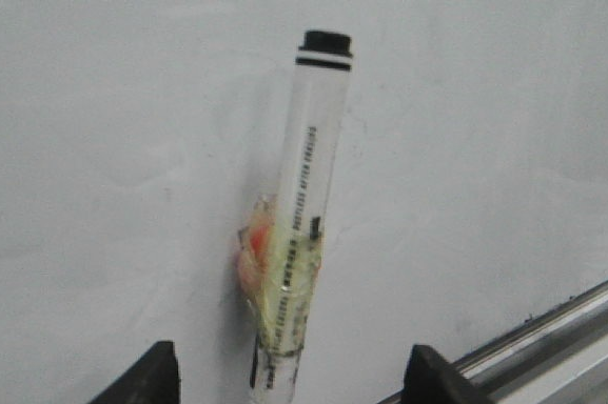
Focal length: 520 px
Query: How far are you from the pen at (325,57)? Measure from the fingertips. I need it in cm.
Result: 7.9 cm
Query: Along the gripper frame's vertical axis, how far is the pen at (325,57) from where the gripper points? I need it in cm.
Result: 6.7 cm up
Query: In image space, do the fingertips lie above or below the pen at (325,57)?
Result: below
